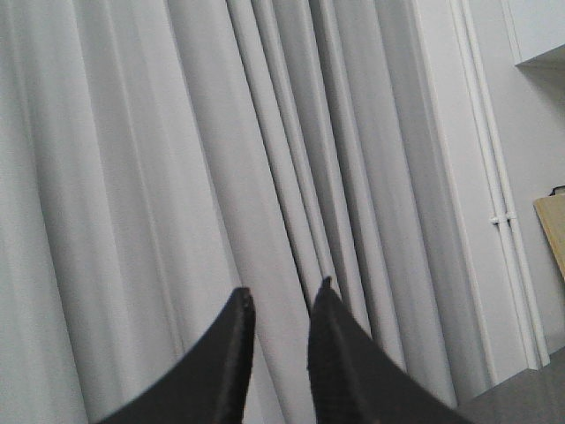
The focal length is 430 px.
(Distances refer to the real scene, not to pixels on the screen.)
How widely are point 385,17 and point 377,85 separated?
0.576 feet

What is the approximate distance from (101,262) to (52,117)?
0.22 metres

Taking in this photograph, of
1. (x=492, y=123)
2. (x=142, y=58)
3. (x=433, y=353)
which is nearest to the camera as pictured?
(x=142, y=58)

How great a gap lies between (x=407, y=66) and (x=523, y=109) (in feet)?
1.24

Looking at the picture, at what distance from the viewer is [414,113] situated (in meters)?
1.01

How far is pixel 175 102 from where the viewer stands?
0.70 m

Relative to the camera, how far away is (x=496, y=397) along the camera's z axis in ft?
3.01

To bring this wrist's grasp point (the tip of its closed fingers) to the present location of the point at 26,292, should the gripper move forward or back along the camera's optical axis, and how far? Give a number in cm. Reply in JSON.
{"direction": "forward", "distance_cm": 40.5}

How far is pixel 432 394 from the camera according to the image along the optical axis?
69 millimetres

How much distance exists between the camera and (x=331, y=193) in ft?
2.74

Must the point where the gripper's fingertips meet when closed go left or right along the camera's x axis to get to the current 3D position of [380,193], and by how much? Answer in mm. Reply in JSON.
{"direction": "right", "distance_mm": 206}

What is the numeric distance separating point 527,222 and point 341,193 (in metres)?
0.57

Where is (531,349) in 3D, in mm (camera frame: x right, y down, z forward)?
(588, 366, 1039)

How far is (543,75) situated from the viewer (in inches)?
48.18

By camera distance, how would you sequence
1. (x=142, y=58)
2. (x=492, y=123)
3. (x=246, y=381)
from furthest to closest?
(x=492, y=123), (x=142, y=58), (x=246, y=381)

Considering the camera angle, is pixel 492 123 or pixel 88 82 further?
pixel 492 123

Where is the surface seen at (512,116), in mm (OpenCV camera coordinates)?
(591, -202, 1132)

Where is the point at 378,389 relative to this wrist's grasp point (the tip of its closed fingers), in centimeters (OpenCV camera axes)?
(1.7, 0.1, -4.0)

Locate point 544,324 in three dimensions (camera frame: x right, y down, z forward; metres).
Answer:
(0.642, 0.319, 1.079)

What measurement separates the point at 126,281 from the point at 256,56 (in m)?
0.44

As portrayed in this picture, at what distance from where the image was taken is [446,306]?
95.8 cm

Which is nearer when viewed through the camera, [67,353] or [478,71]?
[67,353]

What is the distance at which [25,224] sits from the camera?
1.756 feet

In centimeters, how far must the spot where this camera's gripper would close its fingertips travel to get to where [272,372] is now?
68.7

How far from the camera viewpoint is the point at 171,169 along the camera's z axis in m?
0.69

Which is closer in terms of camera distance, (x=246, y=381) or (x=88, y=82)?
(x=246, y=381)

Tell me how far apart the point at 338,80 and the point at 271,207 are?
1.040 feet
